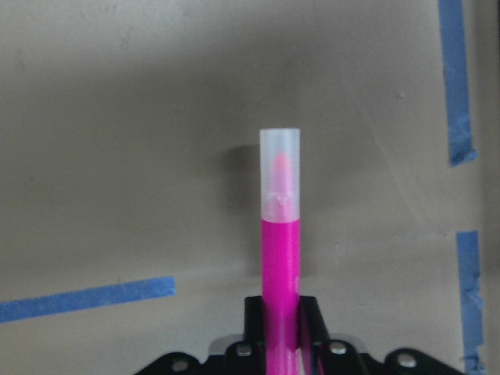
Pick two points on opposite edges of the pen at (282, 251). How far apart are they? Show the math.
True size ≈ 1.5 cm
Edge pixels: (262, 251), (299, 251)
Apparent size = 299 - 262 = 37 px
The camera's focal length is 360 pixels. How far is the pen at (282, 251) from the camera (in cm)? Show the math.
Depth = focal length * true size / apparent size = 360 * 1.5 / 37 = 14.6 cm
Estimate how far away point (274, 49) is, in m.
0.150
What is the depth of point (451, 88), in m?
0.152
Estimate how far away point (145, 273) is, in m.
0.168
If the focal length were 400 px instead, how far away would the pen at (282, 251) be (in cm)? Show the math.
Depth = focal length * true size / apparent size = 400 * 1.5 / 37 = 16.2 cm
